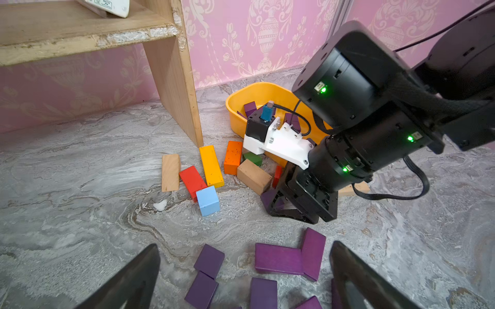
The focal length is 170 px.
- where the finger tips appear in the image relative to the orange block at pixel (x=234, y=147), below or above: Below
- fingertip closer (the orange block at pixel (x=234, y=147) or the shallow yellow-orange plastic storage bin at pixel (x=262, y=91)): The orange block
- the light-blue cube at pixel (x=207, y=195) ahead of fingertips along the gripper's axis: 0.15 m
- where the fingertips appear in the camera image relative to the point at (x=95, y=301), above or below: Above
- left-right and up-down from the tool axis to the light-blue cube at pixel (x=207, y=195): Left: 0.06 m; down: 0.09 m
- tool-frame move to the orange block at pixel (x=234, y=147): Left: 0.02 m; down: 0.06 m; forward: 0.25 m
